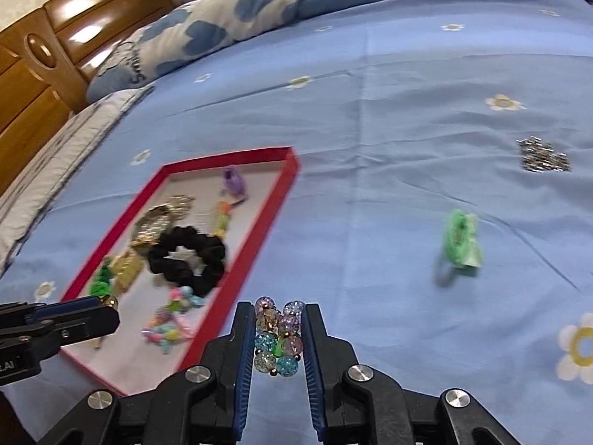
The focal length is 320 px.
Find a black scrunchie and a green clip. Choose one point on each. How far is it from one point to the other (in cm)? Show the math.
Black scrunchie: at (210, 250), depth ≈ 26.9 cm
Green clip: at (461, 248), depth ≈ 19.4 cm
Gap in the image plane ≈ 18.1 cm
Depth gap = 26.9 − 19.4 = 7.5 cm
Straight-line distance = √(gap in the image plane² + depth gap²) = √(18.1² + 7.5²) = 19.6 cm
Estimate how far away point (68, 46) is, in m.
0.98
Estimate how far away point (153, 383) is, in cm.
22.5
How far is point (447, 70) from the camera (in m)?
0.37
